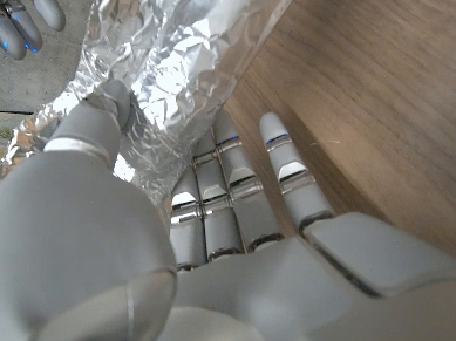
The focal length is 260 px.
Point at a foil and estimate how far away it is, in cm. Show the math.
Pixel: (181, 25)
Edges: (87, 32), (215, 112)
Apparent size = √((215 - 87)² + (112 - 32)²) = 151 px
Physical size ≈ 6.7 cm
Distance from the camera = focal length × physical size / apparent size = 260 × 6.7 / 151 = 11.5 cm
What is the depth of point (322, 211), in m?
0.10
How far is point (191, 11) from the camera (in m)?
0.10
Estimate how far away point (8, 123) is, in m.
0.79
